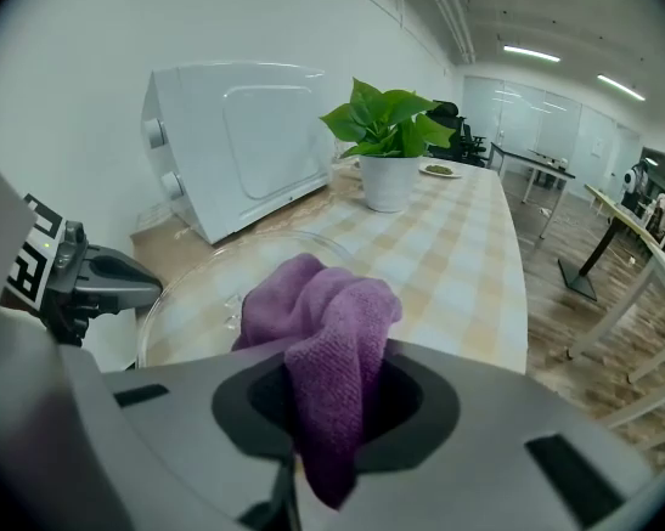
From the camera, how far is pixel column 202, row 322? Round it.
16 cm
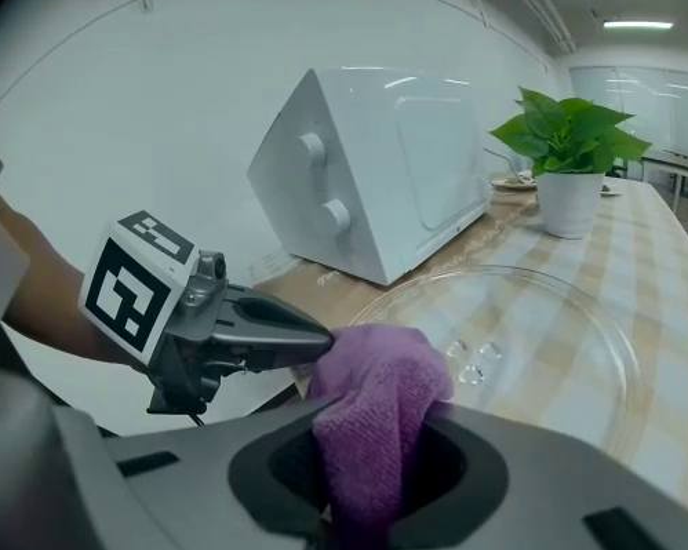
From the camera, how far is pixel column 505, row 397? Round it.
10 cm
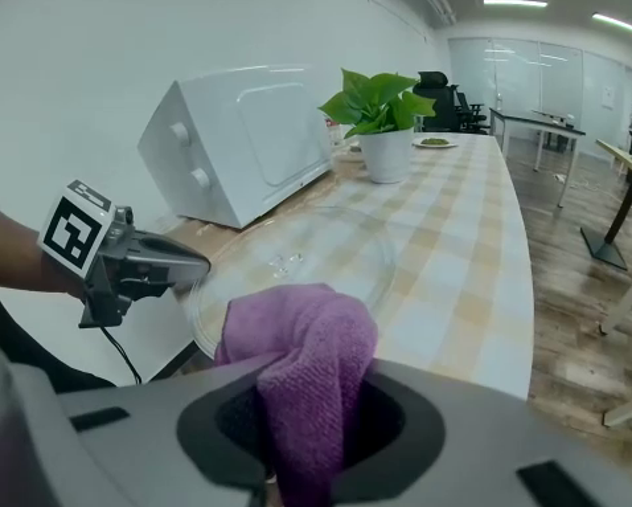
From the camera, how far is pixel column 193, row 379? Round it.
7 cm
